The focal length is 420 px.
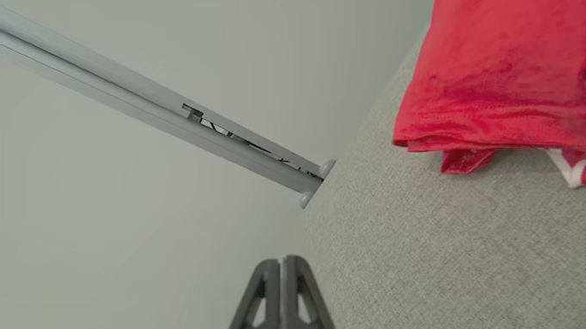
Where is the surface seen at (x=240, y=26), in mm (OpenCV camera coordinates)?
(-81, -208, 652)

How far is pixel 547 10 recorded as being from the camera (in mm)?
166

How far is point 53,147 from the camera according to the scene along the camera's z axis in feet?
2.28

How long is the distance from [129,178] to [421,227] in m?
0.60

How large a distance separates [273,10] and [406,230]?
475mm

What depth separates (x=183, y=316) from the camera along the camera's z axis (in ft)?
2.81

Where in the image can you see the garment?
(548, 36)

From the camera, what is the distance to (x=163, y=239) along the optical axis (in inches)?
30.78

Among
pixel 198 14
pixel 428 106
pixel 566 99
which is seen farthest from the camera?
pixel 198 14

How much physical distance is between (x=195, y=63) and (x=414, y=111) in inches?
19.86

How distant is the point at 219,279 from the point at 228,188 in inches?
8.14

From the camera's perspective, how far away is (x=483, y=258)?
0.675 feet

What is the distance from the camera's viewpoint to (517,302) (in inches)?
7.05

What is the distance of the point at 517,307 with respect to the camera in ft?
0.58

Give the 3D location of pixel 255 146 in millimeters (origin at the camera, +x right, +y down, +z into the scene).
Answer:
(-67, -30, 730)

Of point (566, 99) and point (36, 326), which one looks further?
point (36, 326)

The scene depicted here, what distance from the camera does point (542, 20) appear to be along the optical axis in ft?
0.55

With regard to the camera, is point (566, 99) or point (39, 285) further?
point (39, 285)
